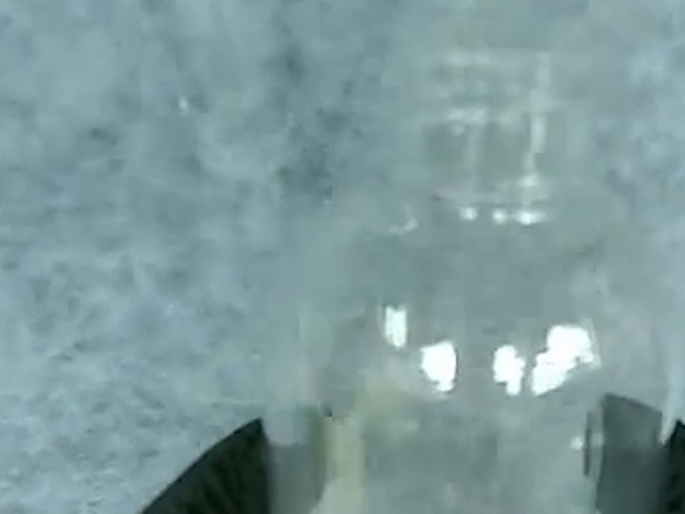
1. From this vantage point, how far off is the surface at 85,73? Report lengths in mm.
Roughly 105 mm
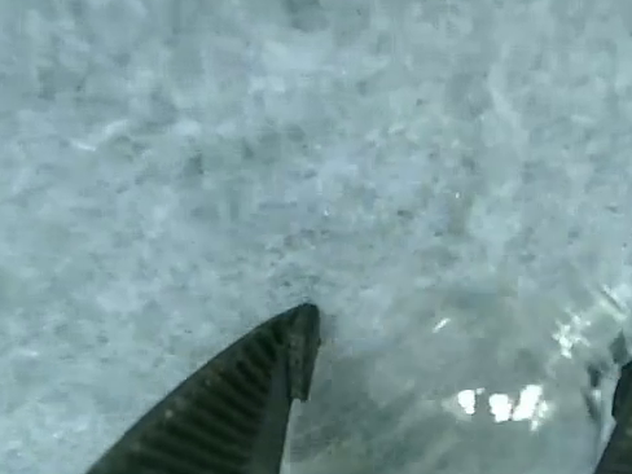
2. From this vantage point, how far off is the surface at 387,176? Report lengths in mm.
Roughly 103 mm
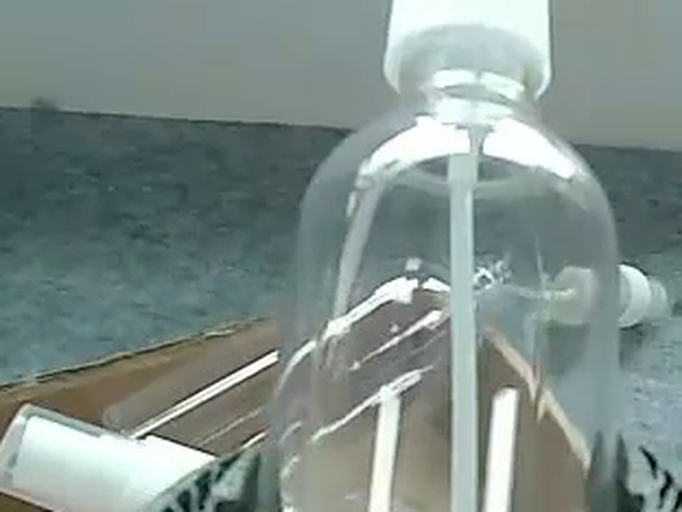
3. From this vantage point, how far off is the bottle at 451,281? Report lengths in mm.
Roughly 122 mm
